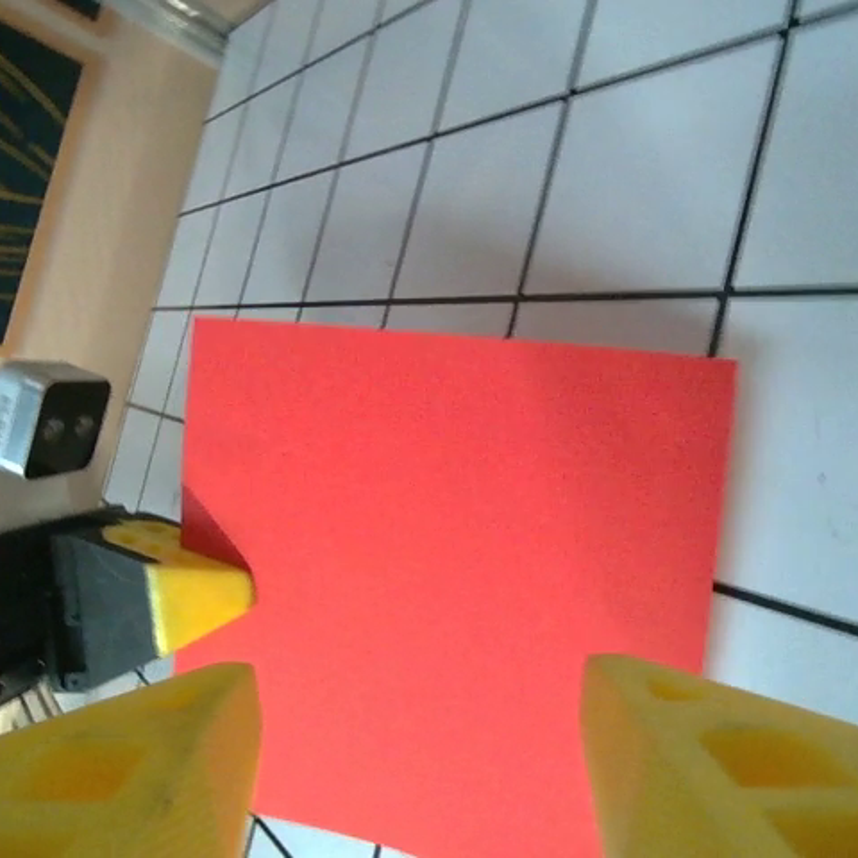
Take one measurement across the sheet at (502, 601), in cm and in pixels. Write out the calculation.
True size ≈ 16.0 cm
Endpoints: (254, 582), (710, 618)
Size in the image = √((710 - 254)² + (618 - 582)²) = 457 px
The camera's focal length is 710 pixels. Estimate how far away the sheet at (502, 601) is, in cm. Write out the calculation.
Distance = focal length × true size / size in the image = 710 × 16.0 / 457 = 24.9 cm
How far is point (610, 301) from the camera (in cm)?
28.5
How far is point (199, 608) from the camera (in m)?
0.258
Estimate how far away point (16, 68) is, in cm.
69.4
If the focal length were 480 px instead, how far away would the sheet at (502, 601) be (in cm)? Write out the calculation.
Distance = focal length × true size / size in the image = 480 × 16.0 / 457 = 16.8 cm
